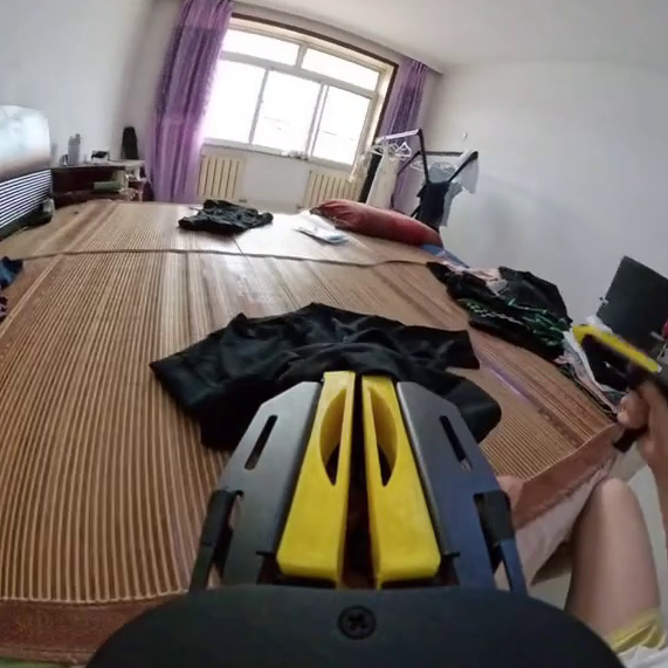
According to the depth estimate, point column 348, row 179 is 15.2 feet from the camera.
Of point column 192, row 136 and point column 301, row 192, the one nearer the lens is point column 192, row 136.
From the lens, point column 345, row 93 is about 13.3 feet away.
